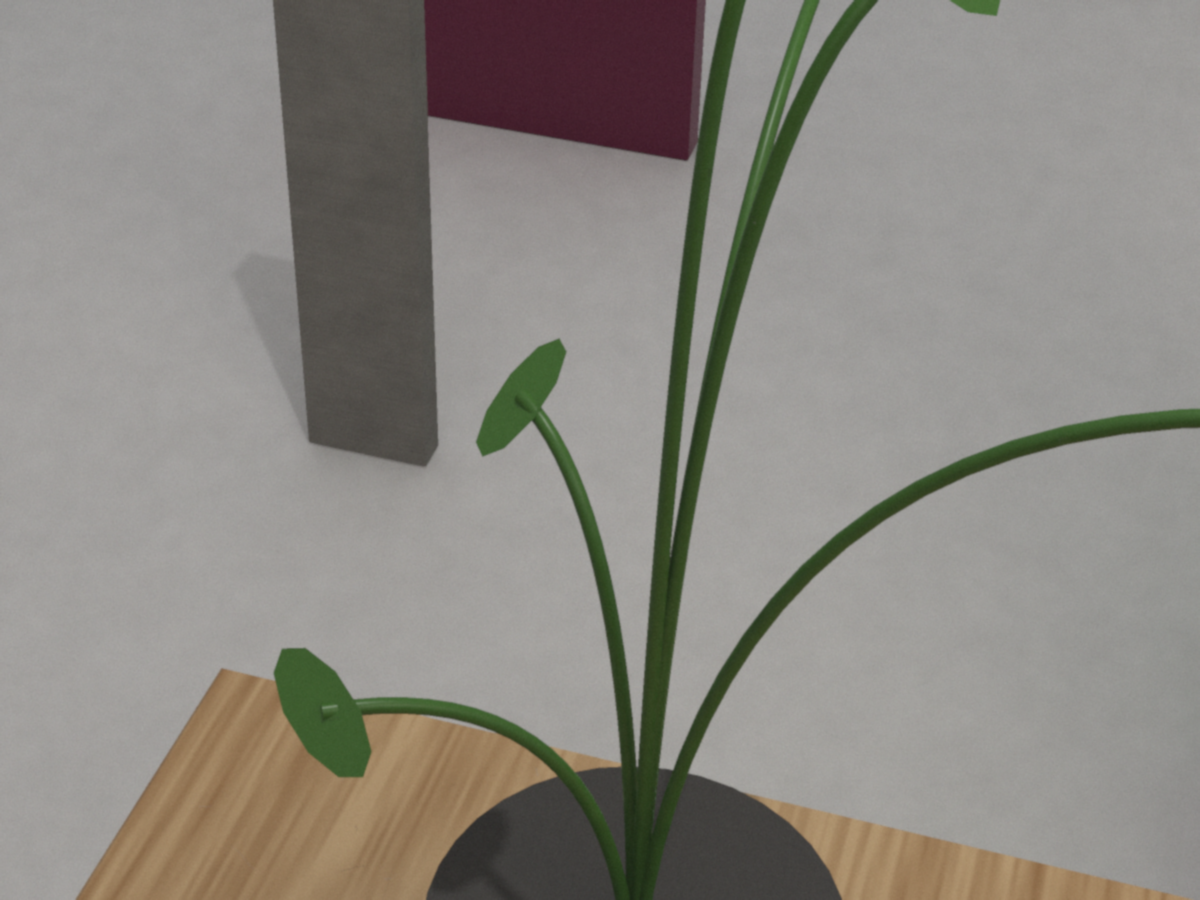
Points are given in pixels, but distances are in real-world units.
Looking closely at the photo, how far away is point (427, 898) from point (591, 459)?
5.164 ft

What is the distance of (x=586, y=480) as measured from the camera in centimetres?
211.8

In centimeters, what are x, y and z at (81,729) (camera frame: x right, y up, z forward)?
(-45.5, -24.5, 183.3)

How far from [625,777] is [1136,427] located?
17.8 cm

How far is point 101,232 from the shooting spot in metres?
2.455

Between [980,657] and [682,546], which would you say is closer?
[682,546]

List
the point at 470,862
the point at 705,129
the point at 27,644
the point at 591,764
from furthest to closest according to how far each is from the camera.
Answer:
the point at 27,644, the point at 591,764, the point at 470,862, the point at 705,129

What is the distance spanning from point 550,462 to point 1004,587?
47.4cm

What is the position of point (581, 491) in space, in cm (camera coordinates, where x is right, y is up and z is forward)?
(-0.4, -1.0, 50.8)

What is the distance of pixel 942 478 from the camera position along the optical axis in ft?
1.459

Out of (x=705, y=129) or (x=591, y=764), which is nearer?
(x=705, y=129)

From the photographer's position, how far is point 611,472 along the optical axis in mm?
2129

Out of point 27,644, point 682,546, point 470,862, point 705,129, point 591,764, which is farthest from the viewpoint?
point 27,644

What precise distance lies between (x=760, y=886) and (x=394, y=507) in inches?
59.80

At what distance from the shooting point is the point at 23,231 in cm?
245.3

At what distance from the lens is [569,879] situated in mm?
581

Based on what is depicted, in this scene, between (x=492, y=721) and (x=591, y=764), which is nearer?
(x=492, y=721)

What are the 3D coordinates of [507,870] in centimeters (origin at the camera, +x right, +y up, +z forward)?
(-2.6, -11.7, 58.3)

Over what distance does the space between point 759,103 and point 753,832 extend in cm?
221.4

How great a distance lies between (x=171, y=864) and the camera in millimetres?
716

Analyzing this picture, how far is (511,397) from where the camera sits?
20.47 inches

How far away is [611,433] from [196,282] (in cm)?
54.1

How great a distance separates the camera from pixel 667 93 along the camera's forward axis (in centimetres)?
255.8
